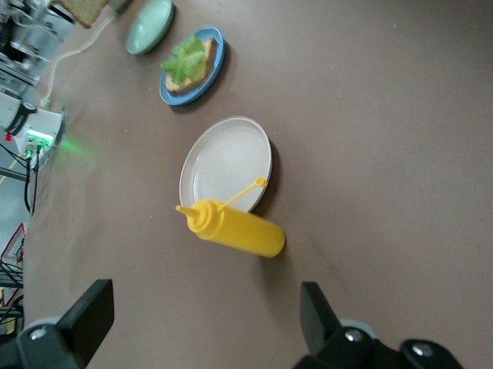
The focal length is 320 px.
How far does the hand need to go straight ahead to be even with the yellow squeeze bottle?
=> 18 centimeters
